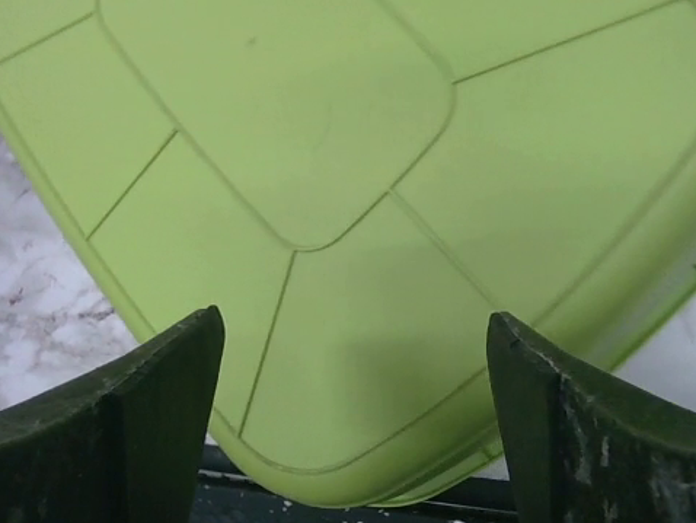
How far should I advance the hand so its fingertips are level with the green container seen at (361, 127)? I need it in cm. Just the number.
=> 8.0
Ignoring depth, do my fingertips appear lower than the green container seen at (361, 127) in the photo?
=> yes
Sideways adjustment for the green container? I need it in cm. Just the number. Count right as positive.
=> +0.2
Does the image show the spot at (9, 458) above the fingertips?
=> no
